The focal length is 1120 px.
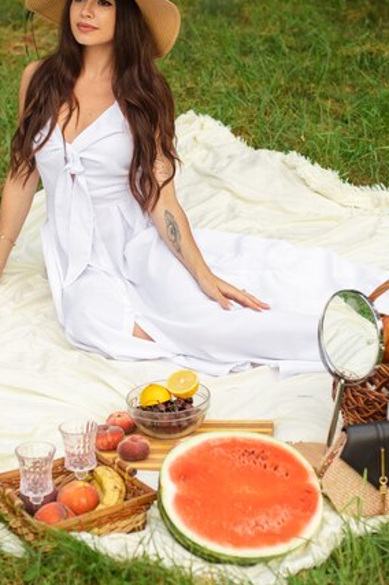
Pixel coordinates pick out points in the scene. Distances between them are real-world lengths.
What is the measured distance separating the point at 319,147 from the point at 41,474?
11.5 feet

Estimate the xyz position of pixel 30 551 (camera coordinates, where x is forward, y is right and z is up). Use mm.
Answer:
(3127, -453, -715)

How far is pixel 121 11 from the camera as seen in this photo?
4378 mm

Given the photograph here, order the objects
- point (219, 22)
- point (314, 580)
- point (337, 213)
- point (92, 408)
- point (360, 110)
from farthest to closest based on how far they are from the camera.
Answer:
point (219, 22) > point (360, 110) > point (337, 213) > point (92, 408) > point (314, 580)

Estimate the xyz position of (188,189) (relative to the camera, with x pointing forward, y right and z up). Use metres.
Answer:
(5.96, -0.03, 0.55)

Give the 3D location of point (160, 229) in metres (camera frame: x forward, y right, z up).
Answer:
(4.54, -0.14, 0.26)

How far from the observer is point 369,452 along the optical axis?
3.28 m

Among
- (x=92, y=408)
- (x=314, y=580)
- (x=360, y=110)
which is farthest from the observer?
(x=360, y=110)

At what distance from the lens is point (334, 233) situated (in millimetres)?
5385

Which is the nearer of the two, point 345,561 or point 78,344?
point 345,561

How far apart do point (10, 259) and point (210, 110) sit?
207 centimetres

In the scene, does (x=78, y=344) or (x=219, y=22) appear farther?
(x=219, y=22)

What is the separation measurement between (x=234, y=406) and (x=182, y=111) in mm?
3265

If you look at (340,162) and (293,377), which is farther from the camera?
(340,162)

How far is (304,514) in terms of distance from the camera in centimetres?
319

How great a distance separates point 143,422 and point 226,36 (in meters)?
4.58

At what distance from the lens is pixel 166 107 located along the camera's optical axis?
14.8ft

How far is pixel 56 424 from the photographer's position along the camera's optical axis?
152 inches

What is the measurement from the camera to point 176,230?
14.7 feet

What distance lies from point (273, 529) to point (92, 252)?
5.81 ft

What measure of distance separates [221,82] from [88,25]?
9.20 ft

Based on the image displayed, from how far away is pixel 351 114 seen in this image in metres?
6.62

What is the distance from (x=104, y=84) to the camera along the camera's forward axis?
4.51m
